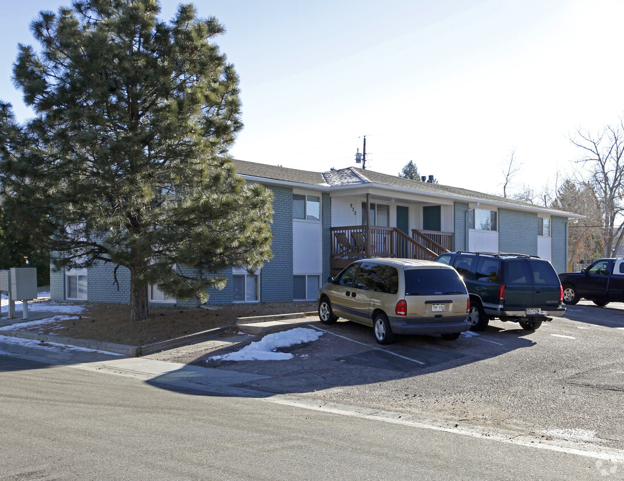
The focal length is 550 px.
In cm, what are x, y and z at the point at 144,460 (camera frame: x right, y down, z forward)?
(-153, 201, 502)

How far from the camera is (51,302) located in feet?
73.6

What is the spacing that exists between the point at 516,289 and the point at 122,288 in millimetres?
13716

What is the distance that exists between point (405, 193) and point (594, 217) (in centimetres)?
4023

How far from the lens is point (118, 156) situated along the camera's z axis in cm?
1135

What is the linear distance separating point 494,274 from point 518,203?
771 inches

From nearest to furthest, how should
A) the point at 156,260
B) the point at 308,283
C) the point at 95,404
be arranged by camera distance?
the point at 95,404 → the point at 156,260 → the point at 308,283

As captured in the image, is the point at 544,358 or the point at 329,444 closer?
the point at 329,444

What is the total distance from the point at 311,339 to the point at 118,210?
203 inches

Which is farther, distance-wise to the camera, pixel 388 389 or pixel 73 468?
pixel 388 389

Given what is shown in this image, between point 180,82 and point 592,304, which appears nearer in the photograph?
point 180,82

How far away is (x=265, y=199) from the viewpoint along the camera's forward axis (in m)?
12.8

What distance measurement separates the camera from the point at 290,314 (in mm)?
14844

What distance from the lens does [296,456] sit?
5191mm

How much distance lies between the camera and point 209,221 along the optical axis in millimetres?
12469

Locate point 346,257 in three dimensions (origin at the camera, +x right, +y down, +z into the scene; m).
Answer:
(1.25, 0.61, 19.95)

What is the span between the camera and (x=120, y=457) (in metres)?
5.10

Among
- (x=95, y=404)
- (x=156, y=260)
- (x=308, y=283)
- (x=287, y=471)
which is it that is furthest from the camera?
(x=308, y=283)

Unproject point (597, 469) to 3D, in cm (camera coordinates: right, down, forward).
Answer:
(259, 207, 498)

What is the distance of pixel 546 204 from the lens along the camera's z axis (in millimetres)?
60750

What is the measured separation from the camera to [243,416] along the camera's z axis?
6.77 meters

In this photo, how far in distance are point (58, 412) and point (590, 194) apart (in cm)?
5709

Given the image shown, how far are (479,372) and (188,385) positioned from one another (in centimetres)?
488
